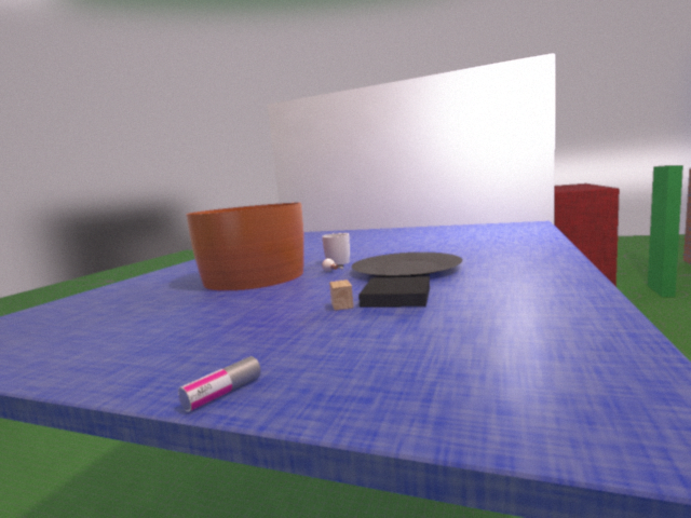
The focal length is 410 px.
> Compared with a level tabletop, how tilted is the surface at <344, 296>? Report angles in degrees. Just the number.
90
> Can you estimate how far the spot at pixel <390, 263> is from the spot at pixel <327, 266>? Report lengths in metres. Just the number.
0.13
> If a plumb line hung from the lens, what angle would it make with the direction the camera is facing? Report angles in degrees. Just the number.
80
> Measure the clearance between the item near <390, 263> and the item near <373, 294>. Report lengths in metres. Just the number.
0.04
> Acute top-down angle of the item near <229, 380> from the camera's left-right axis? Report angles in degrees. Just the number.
48
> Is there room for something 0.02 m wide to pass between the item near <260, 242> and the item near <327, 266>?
Yes.
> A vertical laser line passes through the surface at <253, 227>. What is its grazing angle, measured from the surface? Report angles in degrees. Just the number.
1
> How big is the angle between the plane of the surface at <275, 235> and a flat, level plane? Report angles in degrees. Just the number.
87
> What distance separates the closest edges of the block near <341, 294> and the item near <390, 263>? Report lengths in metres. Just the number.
0.11
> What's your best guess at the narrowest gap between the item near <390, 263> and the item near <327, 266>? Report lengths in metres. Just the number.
0.03
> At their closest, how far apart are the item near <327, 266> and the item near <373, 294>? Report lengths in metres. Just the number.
0.16
